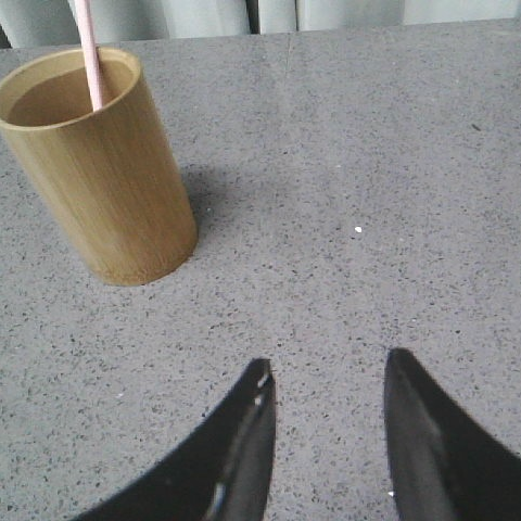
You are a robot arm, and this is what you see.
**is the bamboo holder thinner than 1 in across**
no

